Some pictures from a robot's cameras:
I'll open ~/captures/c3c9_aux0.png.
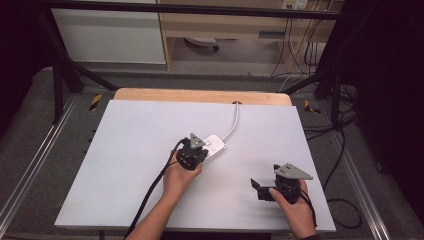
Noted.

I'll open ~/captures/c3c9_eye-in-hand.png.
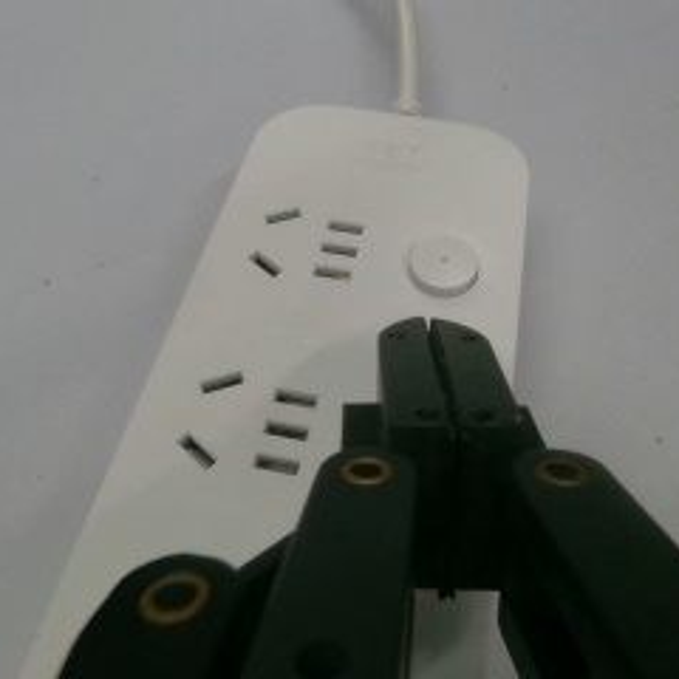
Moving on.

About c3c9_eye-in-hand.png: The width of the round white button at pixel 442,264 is 0.5 inches.
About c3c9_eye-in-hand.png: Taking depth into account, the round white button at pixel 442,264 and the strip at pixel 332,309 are 0.9 inches apart.
